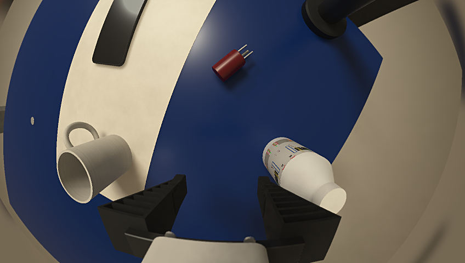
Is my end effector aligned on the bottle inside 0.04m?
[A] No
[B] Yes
A
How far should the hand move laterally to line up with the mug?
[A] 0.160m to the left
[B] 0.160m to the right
A
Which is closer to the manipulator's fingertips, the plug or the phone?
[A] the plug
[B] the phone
A
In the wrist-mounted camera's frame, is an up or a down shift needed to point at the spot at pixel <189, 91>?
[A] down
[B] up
B
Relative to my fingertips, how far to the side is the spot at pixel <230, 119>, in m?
0.004m to the right
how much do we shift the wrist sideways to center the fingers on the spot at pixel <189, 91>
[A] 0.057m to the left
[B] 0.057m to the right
A
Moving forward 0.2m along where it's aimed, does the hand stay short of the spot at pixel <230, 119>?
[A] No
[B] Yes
A
